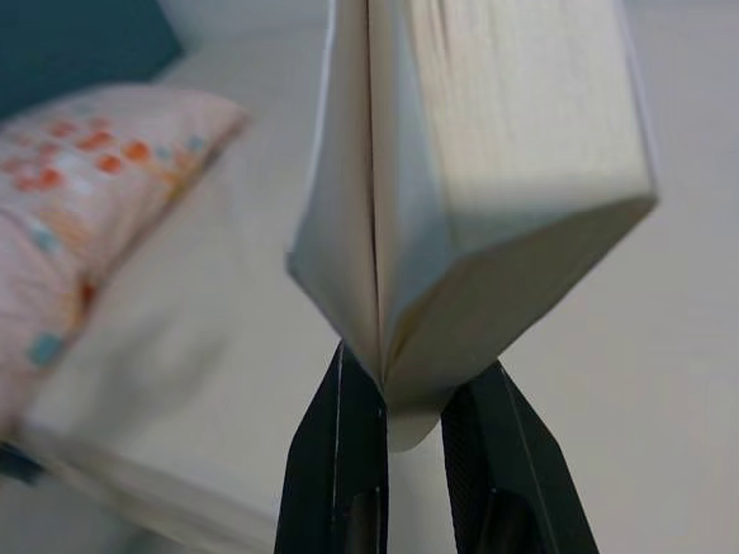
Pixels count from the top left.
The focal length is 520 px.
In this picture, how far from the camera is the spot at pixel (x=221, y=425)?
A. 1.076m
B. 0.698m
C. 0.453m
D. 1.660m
C
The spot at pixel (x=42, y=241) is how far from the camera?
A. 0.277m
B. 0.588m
B
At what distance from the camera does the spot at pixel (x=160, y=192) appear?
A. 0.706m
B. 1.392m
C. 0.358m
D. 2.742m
A
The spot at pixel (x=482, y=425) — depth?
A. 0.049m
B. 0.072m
B
